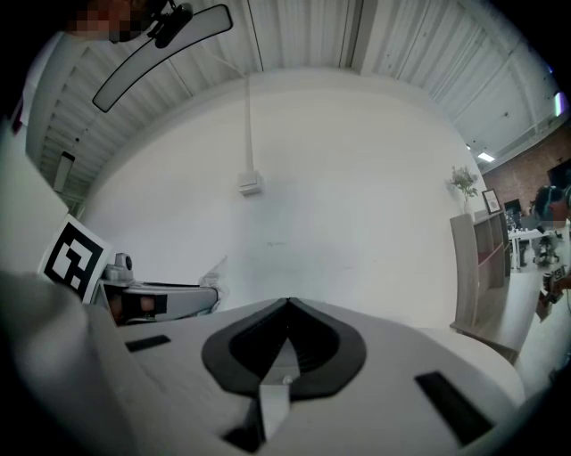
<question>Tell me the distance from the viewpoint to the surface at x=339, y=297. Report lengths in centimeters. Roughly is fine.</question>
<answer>45 cm</answer>
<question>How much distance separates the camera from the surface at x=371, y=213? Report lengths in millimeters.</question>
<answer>492 mm</answer>
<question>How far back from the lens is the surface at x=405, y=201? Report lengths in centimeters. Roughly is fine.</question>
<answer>49 cm</answer>
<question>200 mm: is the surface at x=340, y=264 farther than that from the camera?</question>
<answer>yes</answer>
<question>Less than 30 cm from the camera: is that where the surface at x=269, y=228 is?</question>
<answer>no</answer>
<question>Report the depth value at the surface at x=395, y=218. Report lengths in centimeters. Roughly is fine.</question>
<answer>48 cm</answer>
